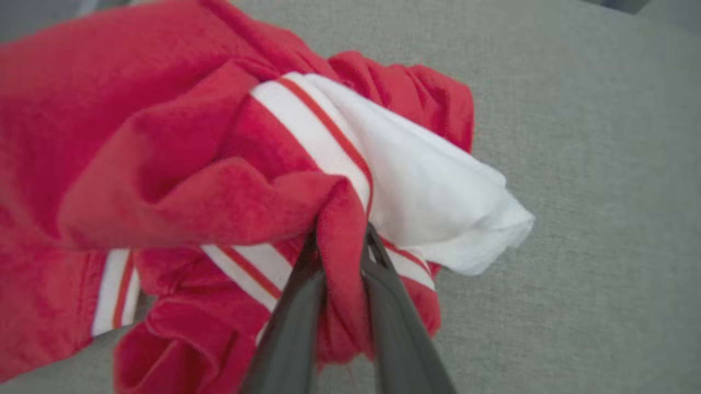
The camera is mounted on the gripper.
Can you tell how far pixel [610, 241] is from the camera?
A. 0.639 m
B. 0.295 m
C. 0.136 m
C.
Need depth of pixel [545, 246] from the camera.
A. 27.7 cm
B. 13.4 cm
B.
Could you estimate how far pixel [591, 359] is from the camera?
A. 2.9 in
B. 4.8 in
B.
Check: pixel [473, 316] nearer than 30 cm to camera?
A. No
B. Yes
B.
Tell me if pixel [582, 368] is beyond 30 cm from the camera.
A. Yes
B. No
B.
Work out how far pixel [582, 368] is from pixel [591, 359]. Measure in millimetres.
7 mm
